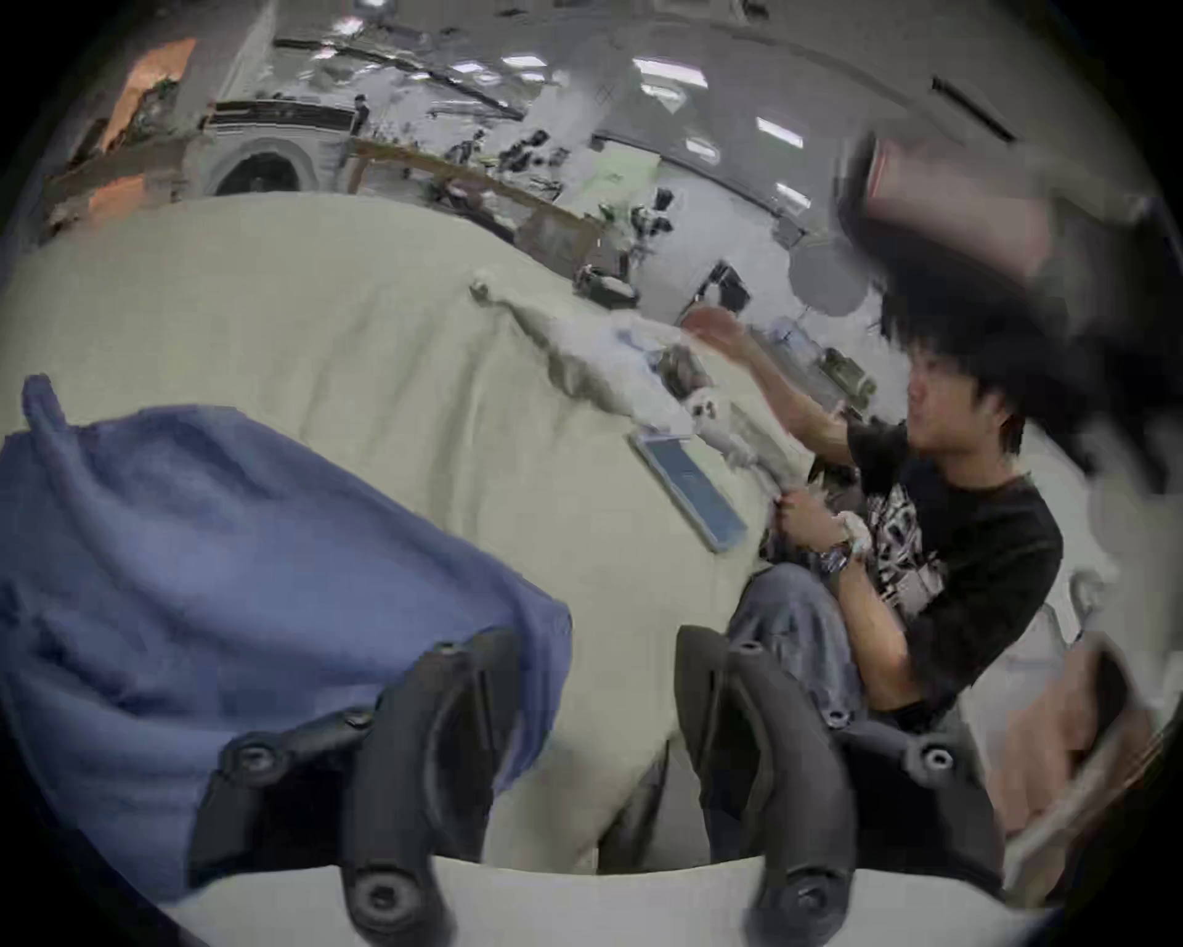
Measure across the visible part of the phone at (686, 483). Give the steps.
Actual size ≈ 14.9 cm
Opposite edges: (647, 434), (734, 545)
Size in pixels = sqrt((734 - 647)^2 + (545 - 434)^2) = 141 px
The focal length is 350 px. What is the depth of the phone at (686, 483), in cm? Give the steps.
Depth = focal length * actual size / size in pixels = 350 * 14.9 / 141 = 37.0 cm
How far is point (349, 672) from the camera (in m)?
0.112
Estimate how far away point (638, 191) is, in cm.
369.8
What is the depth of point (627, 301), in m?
3.763
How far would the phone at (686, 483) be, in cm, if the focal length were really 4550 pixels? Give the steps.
Depth = focal length * actual size / size in pixels = 4550 * 14.9 / 141 = 480.8 cm
